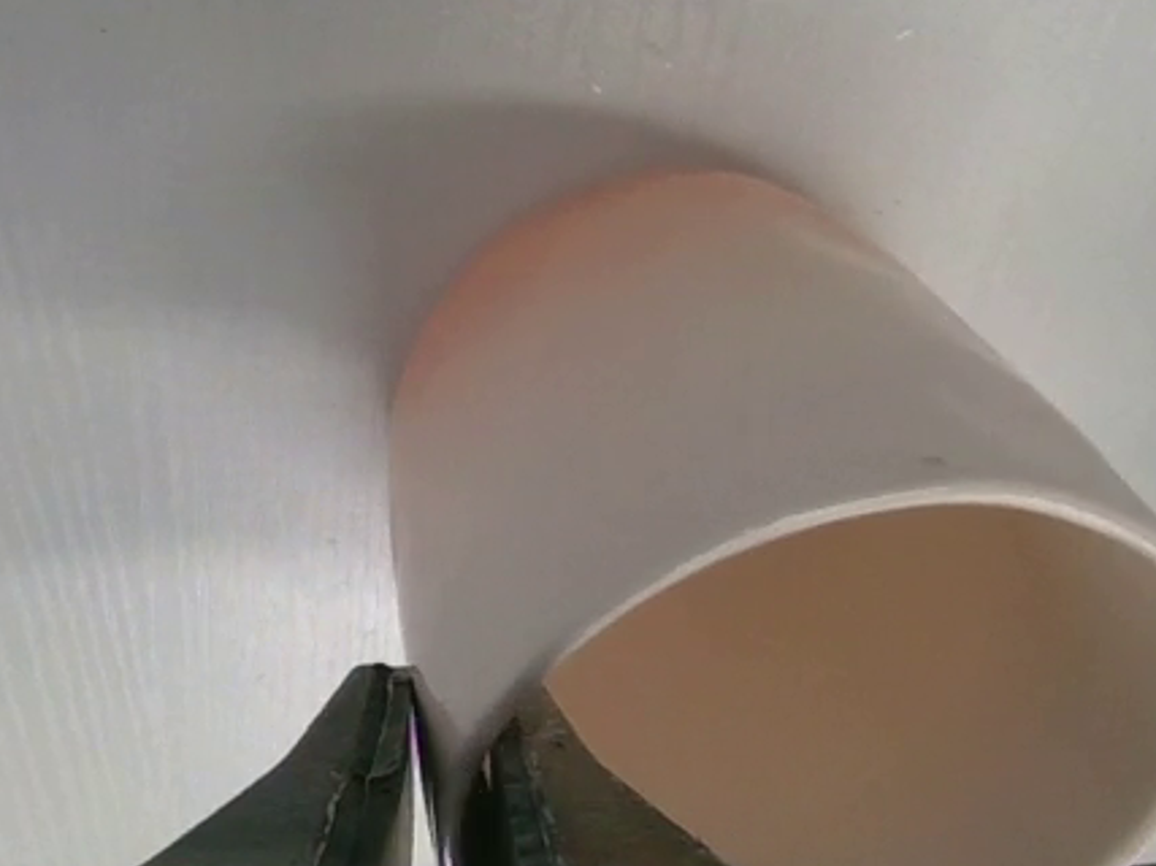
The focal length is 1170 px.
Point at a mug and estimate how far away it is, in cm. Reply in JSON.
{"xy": [764, 526], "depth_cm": 10.6}
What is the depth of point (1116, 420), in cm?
21.2
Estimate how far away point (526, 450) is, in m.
0.133
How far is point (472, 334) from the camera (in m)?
0.162
